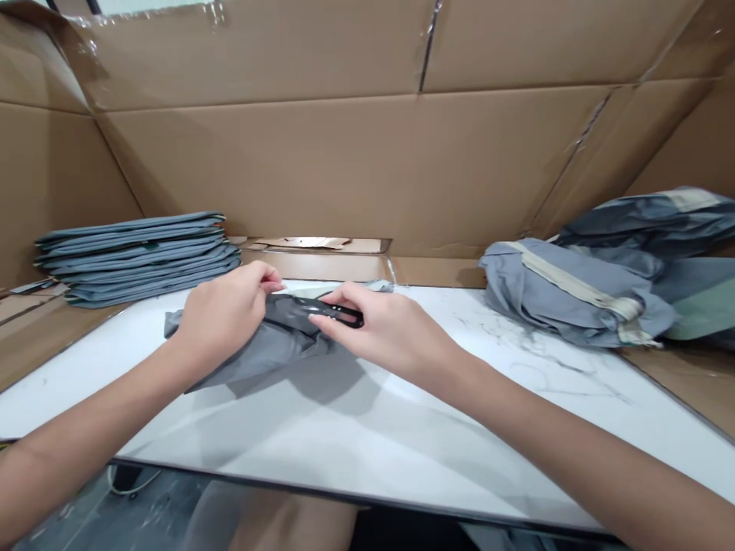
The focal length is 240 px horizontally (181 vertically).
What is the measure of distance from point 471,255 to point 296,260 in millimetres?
472

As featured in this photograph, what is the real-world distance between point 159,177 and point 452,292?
807 millimetres

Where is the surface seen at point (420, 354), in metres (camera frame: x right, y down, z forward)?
(0.034, 0.070, 0.174)

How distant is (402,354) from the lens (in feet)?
0.568

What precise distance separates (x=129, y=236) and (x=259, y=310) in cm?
44.0

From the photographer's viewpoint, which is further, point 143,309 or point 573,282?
point 573,282

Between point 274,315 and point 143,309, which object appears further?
point 143,309

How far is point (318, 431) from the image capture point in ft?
0.813

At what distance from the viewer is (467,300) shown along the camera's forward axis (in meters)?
0.519

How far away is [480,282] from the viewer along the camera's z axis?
588 millimetres

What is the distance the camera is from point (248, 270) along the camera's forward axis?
192 mm

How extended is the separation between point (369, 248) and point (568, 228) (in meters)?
0.426

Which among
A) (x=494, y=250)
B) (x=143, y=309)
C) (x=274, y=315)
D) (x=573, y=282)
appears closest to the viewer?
(x=274, y=315)

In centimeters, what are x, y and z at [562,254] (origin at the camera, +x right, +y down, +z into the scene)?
(33.7, -5.0, 51.2)

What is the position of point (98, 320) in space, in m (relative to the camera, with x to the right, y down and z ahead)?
(-0.488, 0.110, 0.345)

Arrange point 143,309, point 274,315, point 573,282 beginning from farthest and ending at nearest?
point 573,282
point 143,309
point 274,315

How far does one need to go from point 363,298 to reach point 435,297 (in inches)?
14.38

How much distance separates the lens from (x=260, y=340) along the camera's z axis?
226 mm

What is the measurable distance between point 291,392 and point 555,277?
0.494m

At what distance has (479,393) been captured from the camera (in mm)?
175

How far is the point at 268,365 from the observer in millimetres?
213

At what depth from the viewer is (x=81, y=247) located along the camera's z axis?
1.126 ft

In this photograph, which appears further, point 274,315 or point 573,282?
point 573,282
